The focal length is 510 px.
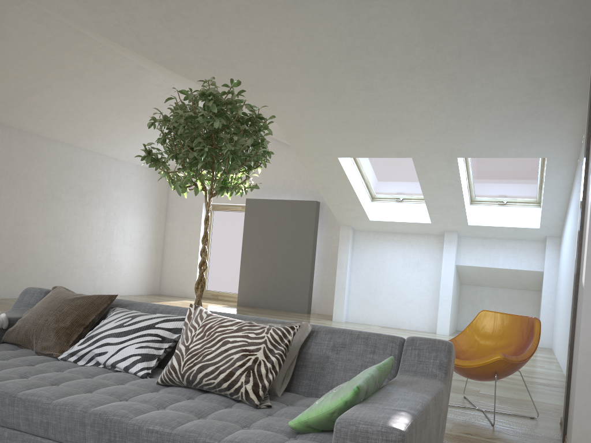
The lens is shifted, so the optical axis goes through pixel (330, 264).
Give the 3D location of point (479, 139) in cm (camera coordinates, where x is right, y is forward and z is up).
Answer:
(177, 610, 148)

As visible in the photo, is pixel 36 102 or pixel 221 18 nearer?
pixel 221 18

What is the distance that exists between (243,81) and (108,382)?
15.5 feet

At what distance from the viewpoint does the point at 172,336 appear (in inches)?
95.6

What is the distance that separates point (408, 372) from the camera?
2099mm

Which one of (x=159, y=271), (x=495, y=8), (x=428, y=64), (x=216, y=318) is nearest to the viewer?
(x=216, y=318)

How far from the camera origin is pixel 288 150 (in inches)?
423

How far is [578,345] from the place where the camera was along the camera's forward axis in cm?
287

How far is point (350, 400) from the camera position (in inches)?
62.3

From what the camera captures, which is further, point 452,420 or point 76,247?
point 76,247

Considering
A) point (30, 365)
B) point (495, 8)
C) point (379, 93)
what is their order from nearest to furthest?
point (30, 365) < point (495, 8) < point (379, 93)

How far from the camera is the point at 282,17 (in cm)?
501

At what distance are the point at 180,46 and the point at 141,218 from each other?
19.9 feet

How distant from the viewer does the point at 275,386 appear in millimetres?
2116

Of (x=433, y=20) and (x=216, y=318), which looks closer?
(x=216, y=318)

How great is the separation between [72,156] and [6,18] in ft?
11.7

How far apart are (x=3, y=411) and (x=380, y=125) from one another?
523 centimetres

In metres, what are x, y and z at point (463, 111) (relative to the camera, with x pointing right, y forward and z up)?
(1.48, 5.71, 1.70)

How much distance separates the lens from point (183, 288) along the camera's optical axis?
11.6m

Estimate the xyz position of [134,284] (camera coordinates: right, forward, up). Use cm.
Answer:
(-424, 1103, -45)

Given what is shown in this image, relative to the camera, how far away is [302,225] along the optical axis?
10.2 meters

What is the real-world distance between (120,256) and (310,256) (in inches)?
157

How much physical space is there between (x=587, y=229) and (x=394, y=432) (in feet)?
6.92
